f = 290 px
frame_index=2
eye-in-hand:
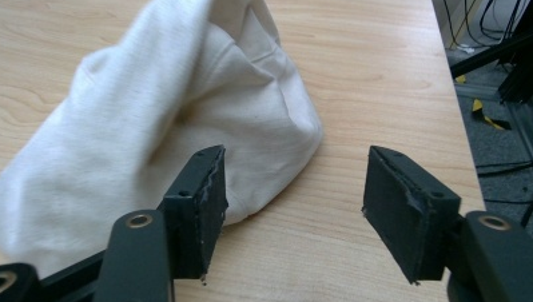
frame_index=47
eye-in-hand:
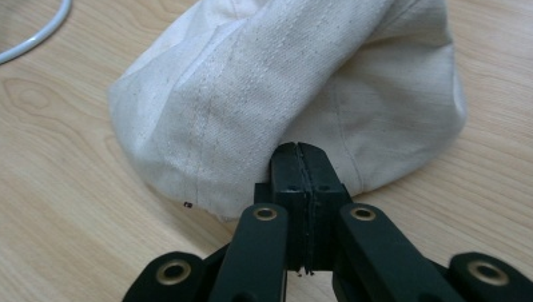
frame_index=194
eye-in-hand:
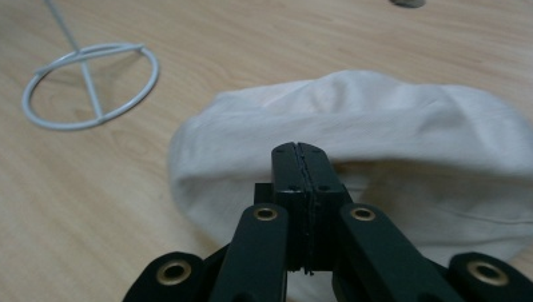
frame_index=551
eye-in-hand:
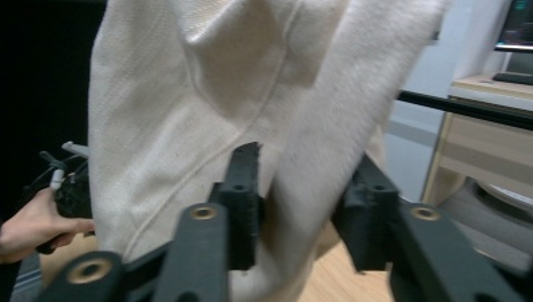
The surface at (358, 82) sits 3.2 inches from the camera.
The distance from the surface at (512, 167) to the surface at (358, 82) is 65.3 inches.
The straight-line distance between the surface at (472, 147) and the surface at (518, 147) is 7.3 inches.
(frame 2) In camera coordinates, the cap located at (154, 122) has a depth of 5.5 inches.
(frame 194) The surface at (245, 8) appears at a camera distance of 15.5 inches.
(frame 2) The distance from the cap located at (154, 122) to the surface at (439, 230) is 4.8 inches.
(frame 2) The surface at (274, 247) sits 6.5 inches from the camera.
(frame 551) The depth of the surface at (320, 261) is 18.3 inches.
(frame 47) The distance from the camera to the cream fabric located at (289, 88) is 3.6 inches.
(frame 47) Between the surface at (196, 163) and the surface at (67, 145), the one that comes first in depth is the surface at (196, 163).
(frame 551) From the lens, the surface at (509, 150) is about 51.4 inches away.
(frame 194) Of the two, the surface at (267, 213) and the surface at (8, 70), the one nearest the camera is the surface at (267, 213).
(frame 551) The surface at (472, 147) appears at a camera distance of 56.5 inches.
